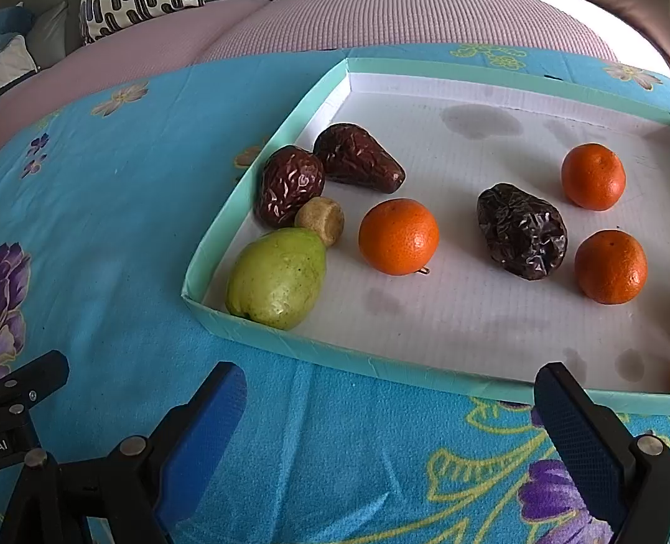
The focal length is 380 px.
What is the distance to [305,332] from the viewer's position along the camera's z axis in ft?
0.55

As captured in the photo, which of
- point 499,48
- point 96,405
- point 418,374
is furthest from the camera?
point 499,48

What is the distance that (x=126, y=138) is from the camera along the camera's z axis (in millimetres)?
321

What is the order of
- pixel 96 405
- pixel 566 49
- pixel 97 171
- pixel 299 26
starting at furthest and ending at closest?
pixel 299 26
pixel 566 49
pixel 97 171
pixel 96 405

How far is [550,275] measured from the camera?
0.532ft

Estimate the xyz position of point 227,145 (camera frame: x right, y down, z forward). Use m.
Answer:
(-0.085, -0.097, 0.277)

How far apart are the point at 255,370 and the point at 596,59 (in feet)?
1.51

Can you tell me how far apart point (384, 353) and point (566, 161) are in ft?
0.47

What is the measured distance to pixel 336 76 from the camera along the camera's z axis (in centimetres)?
26.5

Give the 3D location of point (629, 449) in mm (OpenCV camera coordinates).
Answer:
(62, 40, 58)

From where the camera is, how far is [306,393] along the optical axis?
152mm

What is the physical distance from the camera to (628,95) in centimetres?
25.6

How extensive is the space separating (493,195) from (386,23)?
36.8 centimetres

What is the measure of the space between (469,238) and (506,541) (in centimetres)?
14.2

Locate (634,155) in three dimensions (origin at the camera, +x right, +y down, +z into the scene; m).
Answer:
(0.215, -0.085, 0.204)

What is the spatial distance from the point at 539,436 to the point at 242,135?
11.00 inches

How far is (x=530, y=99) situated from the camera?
0.24 metres

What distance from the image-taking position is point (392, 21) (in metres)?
0.41

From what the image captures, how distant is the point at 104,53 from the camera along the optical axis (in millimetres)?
601

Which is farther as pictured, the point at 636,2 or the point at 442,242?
the point at 636,2

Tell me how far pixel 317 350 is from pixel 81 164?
333 millimetres

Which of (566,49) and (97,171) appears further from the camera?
(566,49)

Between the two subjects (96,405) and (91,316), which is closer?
(96,405)
